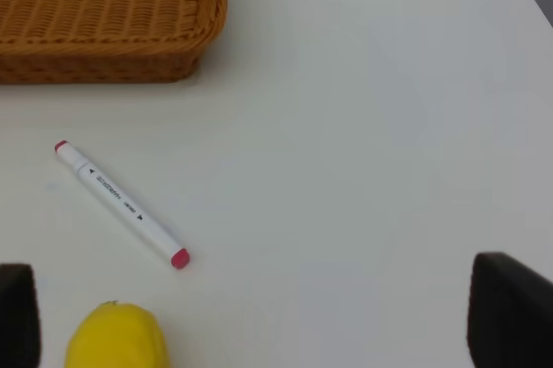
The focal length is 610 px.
- Please estimate the fingertips' distance from the marker at [86, 171].
[a] 356 mm [b] 530 mm [c] 240 mm [d] 788 mm
- [a] 356 mm
- Right or left: which way to slide the gripper toward the lemon at [120, 338]?
[a] left [b] right
- [a] left
- In the wrist camera's image, what's the vertical gap between the lemon at [120, 338] and the gripper's pointing direction?
[a] 158 mm down [b] 158 mm up
- [a] 158 mm down
